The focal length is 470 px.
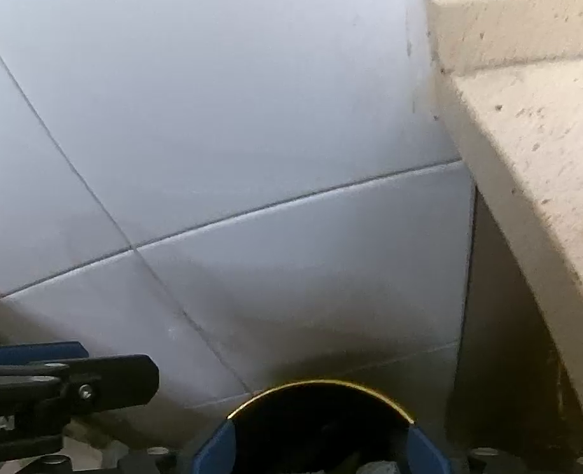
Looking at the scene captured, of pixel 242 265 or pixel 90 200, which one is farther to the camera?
pixel 242 265

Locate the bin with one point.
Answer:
(318, 389)

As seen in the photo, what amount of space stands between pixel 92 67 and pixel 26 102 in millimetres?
40

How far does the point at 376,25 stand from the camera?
0.211 metres

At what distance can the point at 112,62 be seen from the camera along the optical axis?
20.4 cm

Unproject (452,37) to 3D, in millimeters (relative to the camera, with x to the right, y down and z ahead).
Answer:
(73, -98, 203)

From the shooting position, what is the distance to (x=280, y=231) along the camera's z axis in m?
0.298

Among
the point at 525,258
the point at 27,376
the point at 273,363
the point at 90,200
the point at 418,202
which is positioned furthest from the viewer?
the point at 273,363

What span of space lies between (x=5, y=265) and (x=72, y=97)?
0.135m

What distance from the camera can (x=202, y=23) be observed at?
20.0cm

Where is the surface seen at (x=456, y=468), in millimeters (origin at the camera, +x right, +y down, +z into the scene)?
(34, 47, 85)

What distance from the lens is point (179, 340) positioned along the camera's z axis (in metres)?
0.364

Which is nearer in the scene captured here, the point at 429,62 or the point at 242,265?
the point at 429,62

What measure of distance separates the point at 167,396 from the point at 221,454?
34.6 centimetres

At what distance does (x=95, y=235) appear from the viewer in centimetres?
27.6

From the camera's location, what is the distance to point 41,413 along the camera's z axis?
0.429 feet

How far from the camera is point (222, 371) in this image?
40.6cm

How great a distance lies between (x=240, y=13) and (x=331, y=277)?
0.645 feet
